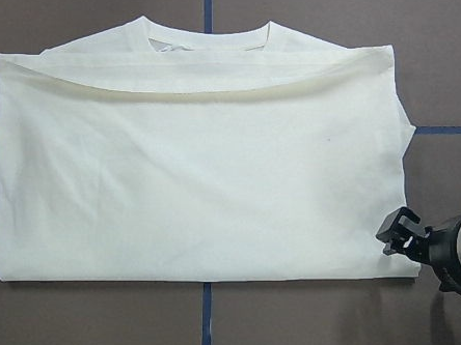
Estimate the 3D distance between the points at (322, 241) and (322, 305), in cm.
7.2
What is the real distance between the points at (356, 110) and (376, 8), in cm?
17.0
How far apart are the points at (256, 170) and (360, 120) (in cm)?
14.4
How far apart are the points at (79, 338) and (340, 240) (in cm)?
31.2
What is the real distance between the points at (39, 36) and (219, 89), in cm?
24.7
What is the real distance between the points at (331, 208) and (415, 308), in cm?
14.8
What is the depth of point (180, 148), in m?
0.885
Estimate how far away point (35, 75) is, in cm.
90.6
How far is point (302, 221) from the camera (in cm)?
84.1
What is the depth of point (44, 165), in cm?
85.6
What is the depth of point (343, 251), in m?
0.820
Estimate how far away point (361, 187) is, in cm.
84.8
